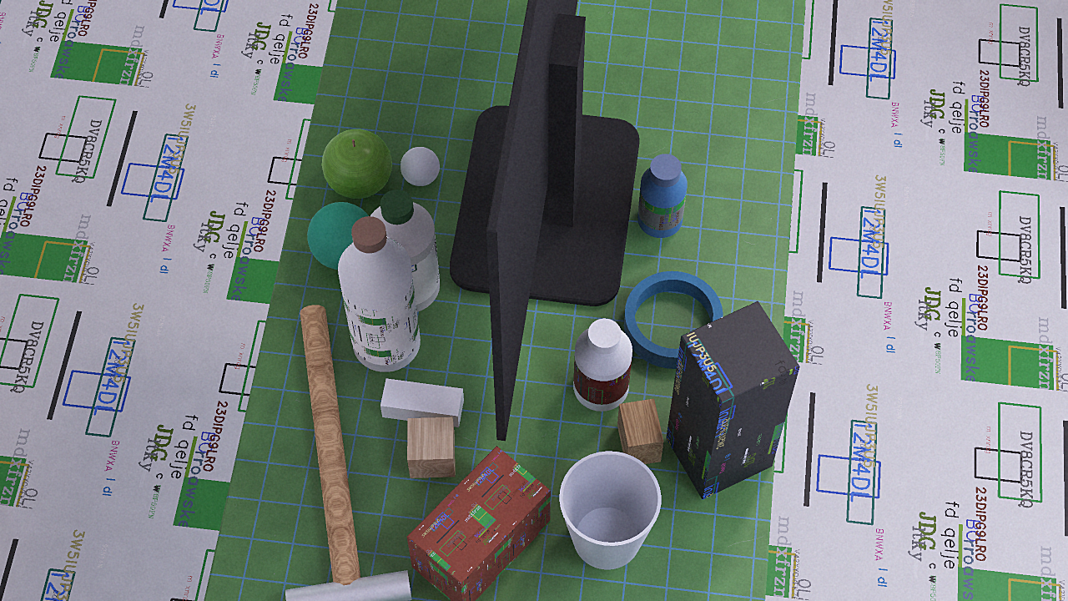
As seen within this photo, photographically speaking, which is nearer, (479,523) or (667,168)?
(479,523)

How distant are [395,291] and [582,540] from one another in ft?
0.909

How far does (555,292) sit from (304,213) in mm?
272

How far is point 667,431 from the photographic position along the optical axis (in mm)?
1725

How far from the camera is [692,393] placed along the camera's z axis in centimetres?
157.8

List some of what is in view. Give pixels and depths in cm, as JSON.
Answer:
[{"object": "box", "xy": [730, 399], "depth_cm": 151.0}]

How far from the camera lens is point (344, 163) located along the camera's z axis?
1800mm

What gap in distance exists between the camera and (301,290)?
179.9 centimetres

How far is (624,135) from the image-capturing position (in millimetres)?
1874

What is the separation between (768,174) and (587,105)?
203 mm

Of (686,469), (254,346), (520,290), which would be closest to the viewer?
(520,290)

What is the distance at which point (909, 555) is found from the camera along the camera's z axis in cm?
257.9

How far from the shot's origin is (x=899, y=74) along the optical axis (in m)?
2.978

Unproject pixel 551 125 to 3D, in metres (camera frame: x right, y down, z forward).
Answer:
(0.016, -0.160, 1.670)

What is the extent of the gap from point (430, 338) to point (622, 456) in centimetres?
26.3

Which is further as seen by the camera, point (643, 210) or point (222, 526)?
point (643, 210)

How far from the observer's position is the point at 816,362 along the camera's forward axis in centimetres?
272.6

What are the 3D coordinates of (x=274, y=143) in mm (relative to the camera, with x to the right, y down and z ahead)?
(-416, -252, 2918)
